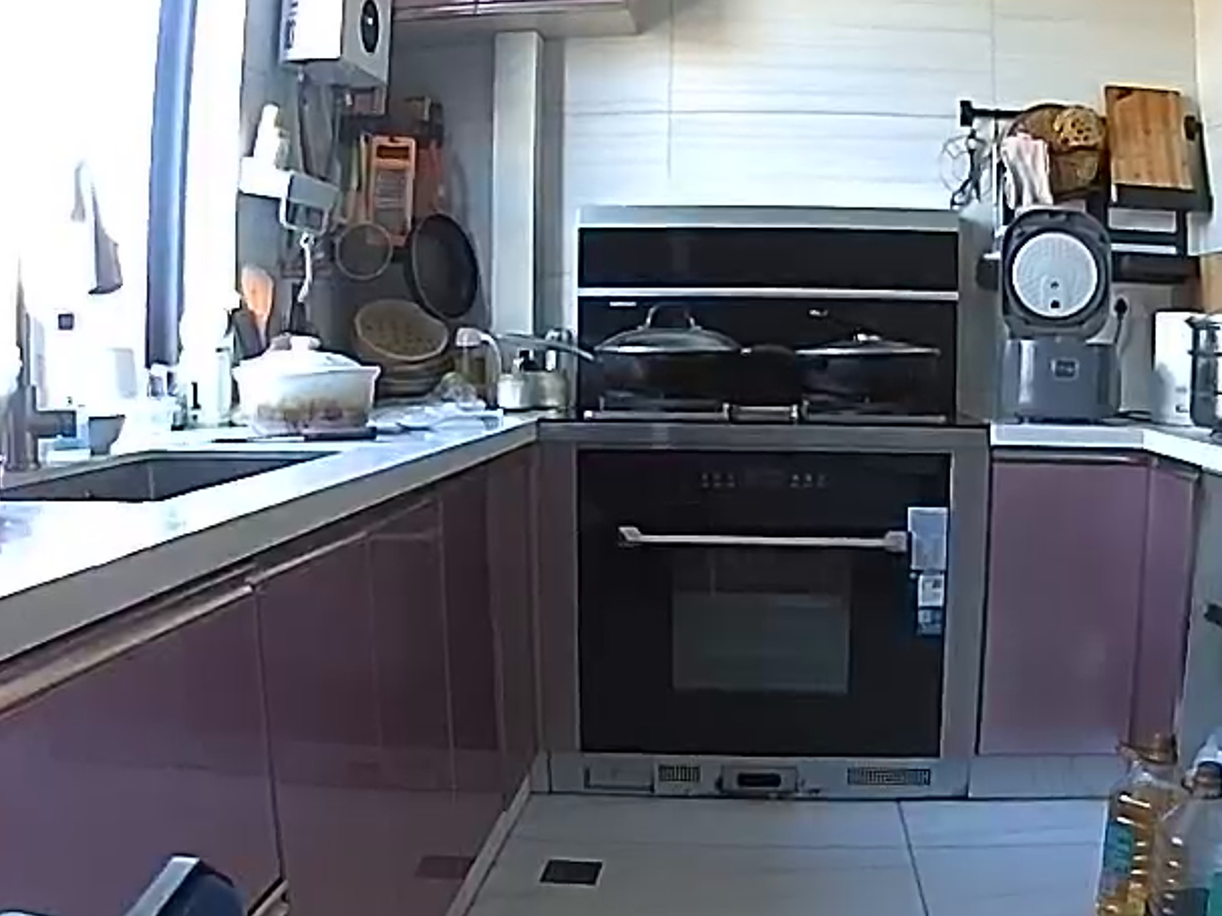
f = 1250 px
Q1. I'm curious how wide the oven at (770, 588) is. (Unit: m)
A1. Close to 0.794 m.

